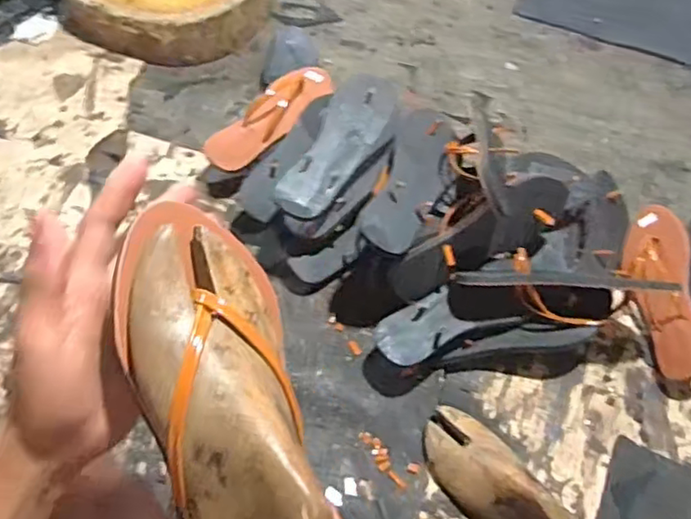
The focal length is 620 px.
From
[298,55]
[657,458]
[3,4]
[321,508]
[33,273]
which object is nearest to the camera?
[321,508]

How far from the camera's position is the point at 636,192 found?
1005 millimetres

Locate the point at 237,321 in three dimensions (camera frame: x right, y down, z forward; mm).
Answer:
(-57, 33, 332)

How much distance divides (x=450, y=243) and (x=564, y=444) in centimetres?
27.2

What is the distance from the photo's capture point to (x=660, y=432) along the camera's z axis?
2.439ft

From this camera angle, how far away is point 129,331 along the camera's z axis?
0.321 m

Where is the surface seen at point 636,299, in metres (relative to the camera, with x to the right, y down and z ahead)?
(0.385, 0.052, 0.826)

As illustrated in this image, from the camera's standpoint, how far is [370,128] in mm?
837

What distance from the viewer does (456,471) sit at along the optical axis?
27.55 inches

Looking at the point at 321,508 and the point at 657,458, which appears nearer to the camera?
the point at 321,508

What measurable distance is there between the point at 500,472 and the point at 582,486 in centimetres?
11.3

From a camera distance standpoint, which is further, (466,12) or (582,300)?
(466,12)

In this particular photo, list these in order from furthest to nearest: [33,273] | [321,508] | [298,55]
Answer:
[298,55], [33,273], [321,508]

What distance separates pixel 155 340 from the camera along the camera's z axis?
314 millimetres

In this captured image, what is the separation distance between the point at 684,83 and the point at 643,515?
0.770m

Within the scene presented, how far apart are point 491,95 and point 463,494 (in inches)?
27.14

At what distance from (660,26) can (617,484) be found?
0.914 m

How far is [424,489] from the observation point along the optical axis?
0.704m

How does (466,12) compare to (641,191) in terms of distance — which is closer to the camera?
(641,191)

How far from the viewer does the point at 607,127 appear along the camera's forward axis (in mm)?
1067

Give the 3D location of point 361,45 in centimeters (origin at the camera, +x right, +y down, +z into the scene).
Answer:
(2.8, -38.6, 112.8)

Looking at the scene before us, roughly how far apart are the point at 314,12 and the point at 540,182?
2.088ft

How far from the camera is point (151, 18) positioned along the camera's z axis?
3.352 ft
